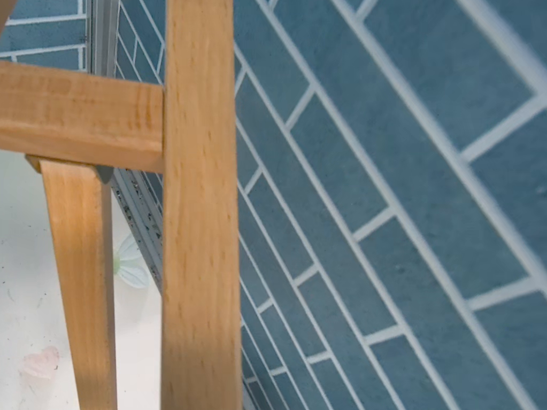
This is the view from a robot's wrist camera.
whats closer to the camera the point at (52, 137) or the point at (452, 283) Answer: the point at (52, 137)
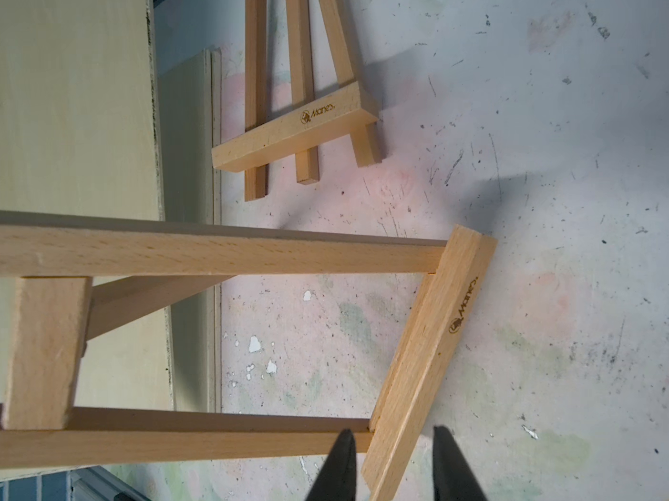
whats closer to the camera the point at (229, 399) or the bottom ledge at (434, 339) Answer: the bottom ledge at (434, 339)
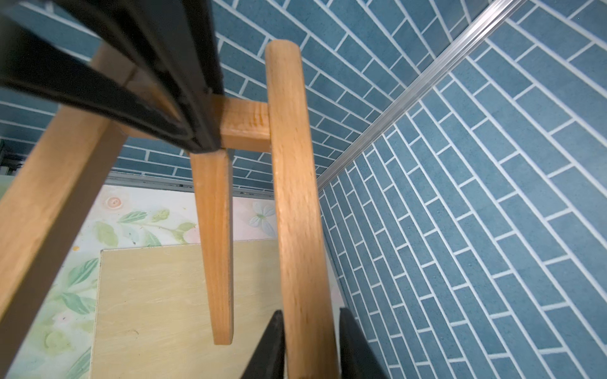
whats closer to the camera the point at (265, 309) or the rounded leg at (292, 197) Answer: the rounded leg at (292, 197)
